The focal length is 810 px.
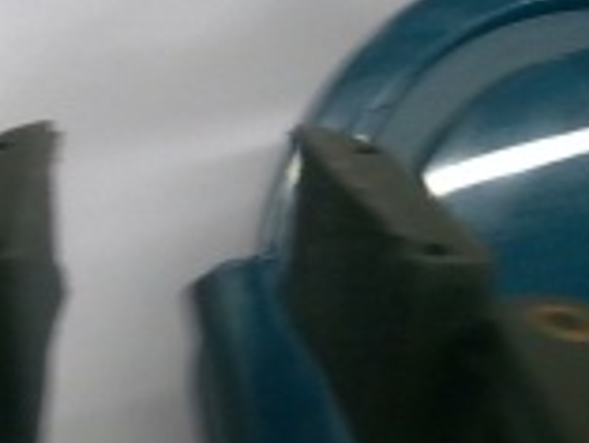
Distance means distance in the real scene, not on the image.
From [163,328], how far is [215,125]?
0.052m

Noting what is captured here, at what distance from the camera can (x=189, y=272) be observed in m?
0.190

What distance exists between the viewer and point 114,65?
0.649 ft

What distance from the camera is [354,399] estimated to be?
0.091 m

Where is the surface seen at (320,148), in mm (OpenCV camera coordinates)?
(3, -9, 102)

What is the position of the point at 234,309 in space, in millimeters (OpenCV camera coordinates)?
(-9, 13, 124)

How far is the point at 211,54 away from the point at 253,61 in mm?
11

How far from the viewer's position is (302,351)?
0.116m

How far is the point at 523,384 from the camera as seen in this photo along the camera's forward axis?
72 mm

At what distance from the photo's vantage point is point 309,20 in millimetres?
218

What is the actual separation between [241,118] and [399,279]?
127mm

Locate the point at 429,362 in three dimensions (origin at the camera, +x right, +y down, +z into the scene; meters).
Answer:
(0.013, 0.014, 0.083)

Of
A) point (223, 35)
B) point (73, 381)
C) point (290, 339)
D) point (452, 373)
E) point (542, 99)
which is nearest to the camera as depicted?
point (452, 373)

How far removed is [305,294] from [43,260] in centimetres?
3.2

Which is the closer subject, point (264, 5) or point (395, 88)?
point (395, 88)

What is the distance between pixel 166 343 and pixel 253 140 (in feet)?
0.180

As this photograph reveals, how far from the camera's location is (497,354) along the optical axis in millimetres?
77

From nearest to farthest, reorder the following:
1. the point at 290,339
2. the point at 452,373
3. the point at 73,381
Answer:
the point at 452,373 < the point at 290,339 < the point at 73,381

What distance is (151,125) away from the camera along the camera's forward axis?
0.196m

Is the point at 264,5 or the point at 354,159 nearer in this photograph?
the point at 354,159

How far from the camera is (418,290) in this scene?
0.265 feet

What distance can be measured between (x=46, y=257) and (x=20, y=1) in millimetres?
124

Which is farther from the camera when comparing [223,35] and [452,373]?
[223,35]
